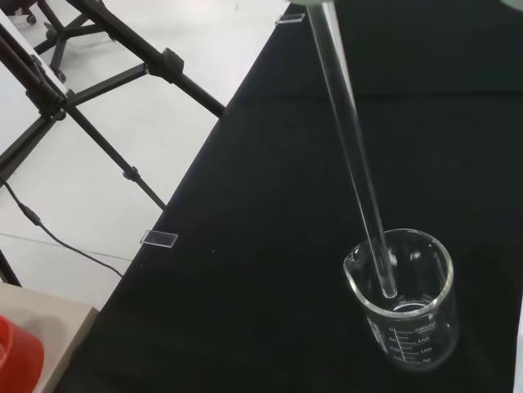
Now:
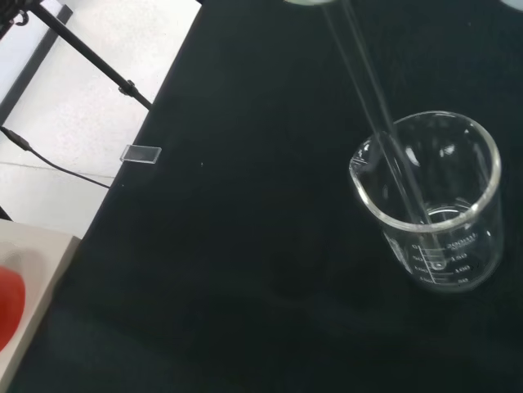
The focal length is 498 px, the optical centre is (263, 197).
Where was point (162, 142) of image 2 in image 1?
[179, 230]
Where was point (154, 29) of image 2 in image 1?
[154, 119]
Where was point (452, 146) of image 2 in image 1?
[418, 253]
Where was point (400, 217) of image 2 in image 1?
[380, 305]
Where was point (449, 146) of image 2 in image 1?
[416, 253]
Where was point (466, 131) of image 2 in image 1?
[429, 245]
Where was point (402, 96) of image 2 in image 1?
[382, 208]
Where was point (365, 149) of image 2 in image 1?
[355, 252]
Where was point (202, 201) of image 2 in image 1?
[212, 282]
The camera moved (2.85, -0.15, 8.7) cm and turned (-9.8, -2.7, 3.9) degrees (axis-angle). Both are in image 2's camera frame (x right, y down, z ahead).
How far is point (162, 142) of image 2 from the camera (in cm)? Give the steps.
In image 1: (179, 230)
Lens distortion: small
With the camera's turn undone = (179, 230) rotated by (9.8, 2.7, -3.9) degrees = (202, 150)
Disparity in x = 202 - 162 = 40 px
Pixels from centre = 202 - 263 = -61 px
Depth = (focal length * move right - pixels from centre * move ahead) / disparity = (498 * 2.85 - (-61) * 8.7) / 40 = (1419.3 - (-530.7)) / 40 = 1950 / 40 = 48.8 cm
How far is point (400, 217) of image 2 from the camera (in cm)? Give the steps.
In image 1: (380, 305)
Lens distortion: small
With the camera's turn undone = (380, 305) rotated by (9.8, 2.7, -3.9) degrees = (407, 210)
Disparity in x = 407 - 400 = 7 px, too small to triangulate
Estimated depth ~ 31.0 cm
